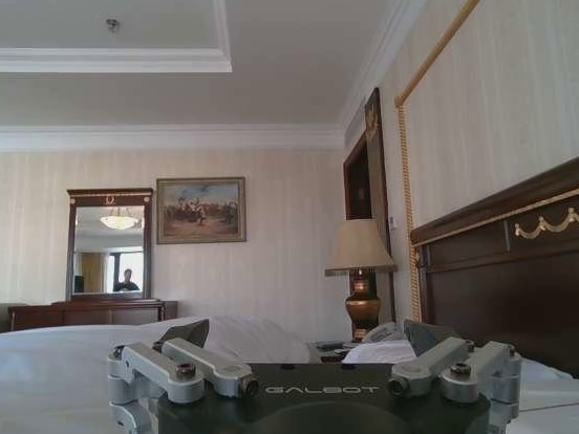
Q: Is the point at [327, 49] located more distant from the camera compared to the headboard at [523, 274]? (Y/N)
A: Y
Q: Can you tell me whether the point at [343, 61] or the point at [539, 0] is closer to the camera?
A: point at [539, 0]
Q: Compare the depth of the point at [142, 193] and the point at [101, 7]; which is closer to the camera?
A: point at [101, 7]
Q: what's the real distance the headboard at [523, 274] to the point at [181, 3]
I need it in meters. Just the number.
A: 2.31
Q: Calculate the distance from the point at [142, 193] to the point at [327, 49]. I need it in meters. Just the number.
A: 1.99
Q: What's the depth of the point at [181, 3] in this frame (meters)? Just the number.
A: 2.45
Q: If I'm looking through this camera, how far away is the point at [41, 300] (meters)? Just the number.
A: 3.47
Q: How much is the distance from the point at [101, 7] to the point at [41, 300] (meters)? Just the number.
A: 2.42
